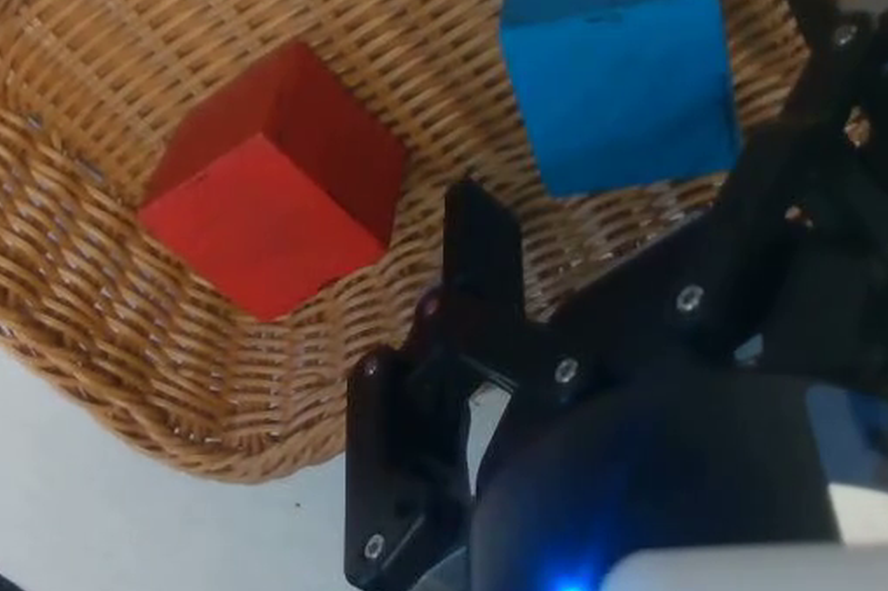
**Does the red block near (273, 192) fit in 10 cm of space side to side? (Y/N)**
Y

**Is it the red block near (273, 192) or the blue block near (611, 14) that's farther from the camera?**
the red block

